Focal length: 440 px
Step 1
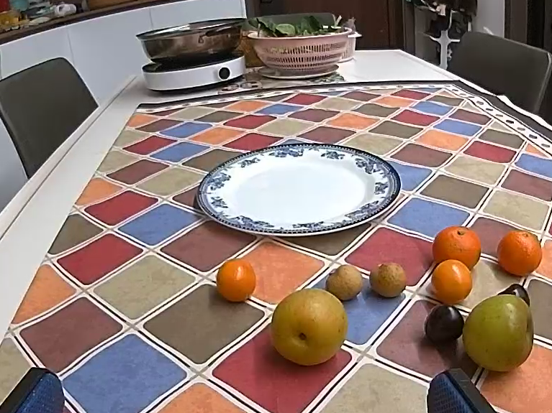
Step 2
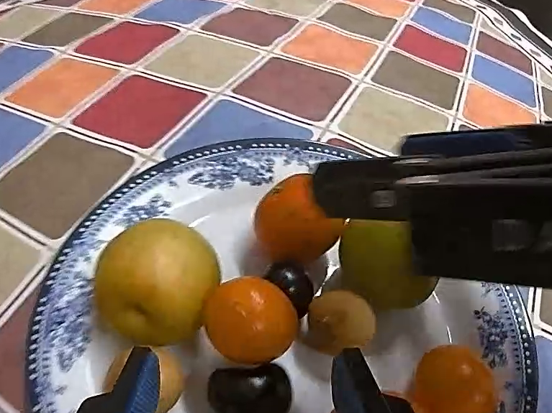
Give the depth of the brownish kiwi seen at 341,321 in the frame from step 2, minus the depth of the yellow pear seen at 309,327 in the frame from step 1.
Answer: -9.3 cm
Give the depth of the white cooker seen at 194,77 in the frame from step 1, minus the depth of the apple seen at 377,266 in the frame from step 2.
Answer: 76.2 cm
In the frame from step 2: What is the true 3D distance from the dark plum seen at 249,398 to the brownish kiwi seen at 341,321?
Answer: 4.6 cm
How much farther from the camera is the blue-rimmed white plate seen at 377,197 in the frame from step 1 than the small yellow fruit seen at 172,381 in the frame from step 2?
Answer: 28.2 cm
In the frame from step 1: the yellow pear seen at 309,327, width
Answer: 4.8 cm
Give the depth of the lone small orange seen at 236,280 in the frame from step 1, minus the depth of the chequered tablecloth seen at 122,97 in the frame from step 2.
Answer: 4.4 cm
